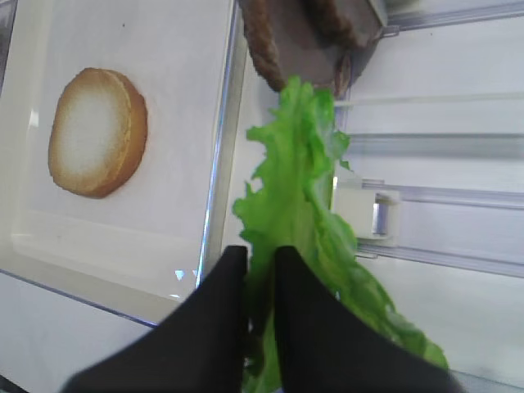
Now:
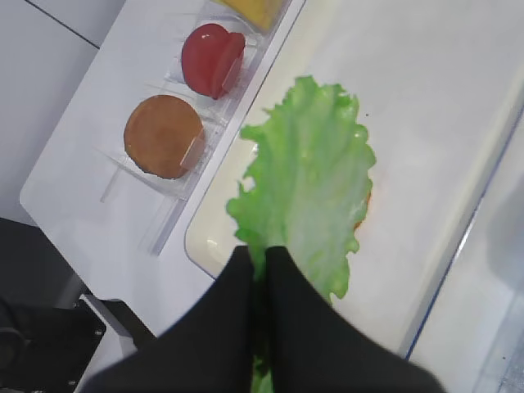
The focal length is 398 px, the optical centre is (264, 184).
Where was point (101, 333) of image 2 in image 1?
out of view
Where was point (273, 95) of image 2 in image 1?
[29, 44]
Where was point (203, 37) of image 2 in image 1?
out of view
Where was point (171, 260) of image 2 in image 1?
out of view
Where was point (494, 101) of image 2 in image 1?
out of view
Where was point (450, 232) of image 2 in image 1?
[225, 116]
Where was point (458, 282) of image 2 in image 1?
[245, 167]
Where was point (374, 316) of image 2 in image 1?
[181, 241]
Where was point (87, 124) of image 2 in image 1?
out of view
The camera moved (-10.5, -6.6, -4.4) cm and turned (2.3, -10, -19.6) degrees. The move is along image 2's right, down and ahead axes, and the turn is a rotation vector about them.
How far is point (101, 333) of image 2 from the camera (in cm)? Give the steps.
Match in image 1: out of view, so can't triangulate
Estimated depth ≈ 52.6 cm
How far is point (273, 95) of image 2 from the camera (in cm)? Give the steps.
Match in image 1: (29, 44)
Lens distortion: small
Without the rotation = (29, 44) rotated by (-2.3, 10, 19.6) degrees = (167, 17)
Parallax in x = 167 - 273 = -106 px
Pixels from centre = 167 - 264 = -97 px
Depth = (focal length × move right - pixels from centre × move ahead) / parallax = (398 × (-10.5) - (-97) × (-4.4)) / (-106) = (-4179 - 426.8) / (-106) = -4605.8 / (-106) = 43.5 cm
